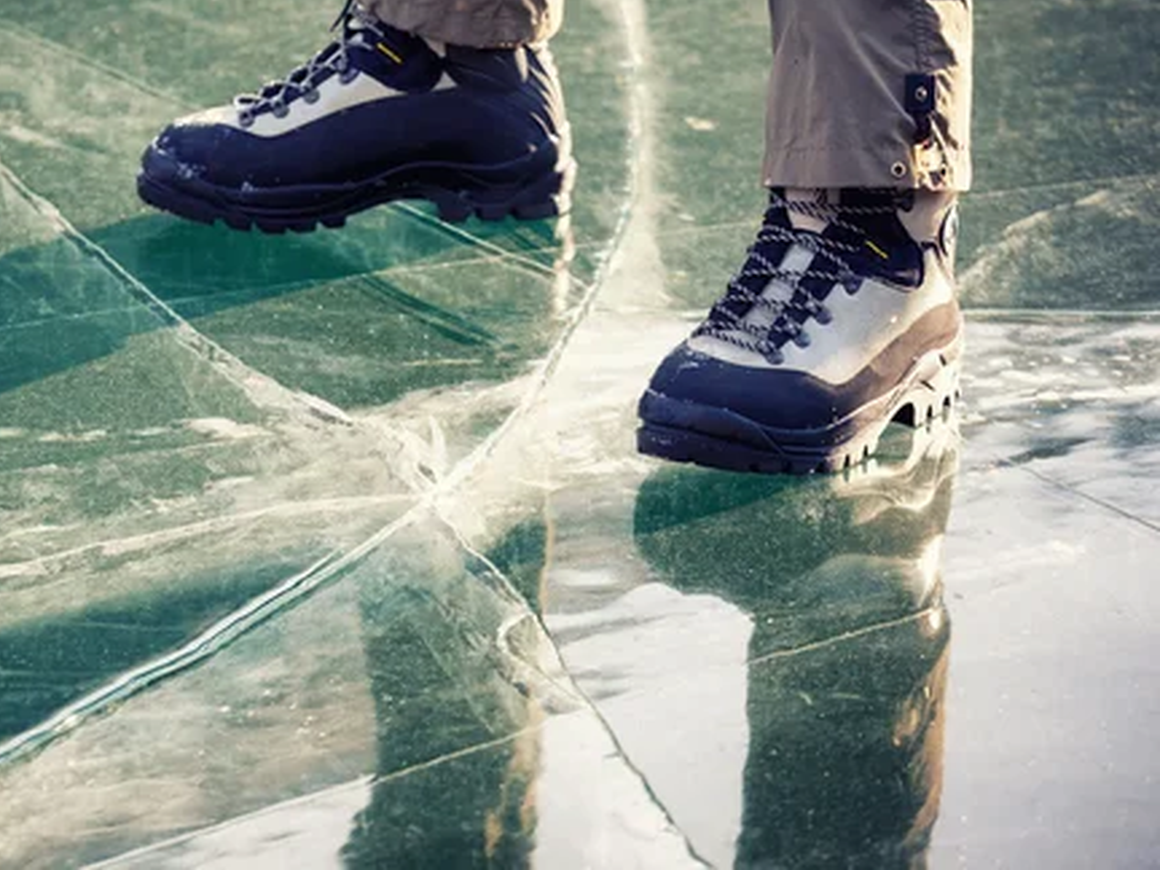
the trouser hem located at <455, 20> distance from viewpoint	2.18 m
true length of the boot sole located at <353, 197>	0.30 m
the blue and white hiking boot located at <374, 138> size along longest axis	0.30 m
